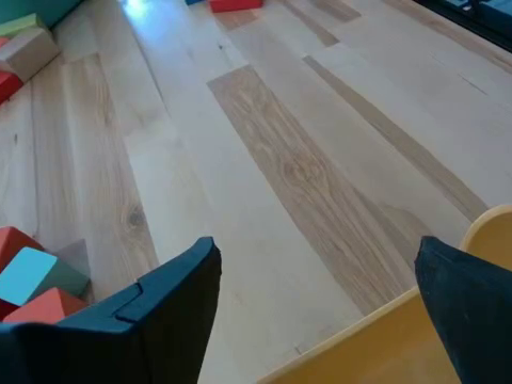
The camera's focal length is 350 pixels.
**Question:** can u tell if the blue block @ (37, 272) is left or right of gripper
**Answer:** left

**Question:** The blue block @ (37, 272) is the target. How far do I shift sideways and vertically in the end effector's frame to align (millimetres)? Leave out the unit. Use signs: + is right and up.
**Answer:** (-150, -52)

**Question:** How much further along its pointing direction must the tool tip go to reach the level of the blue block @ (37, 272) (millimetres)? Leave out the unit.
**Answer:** 69

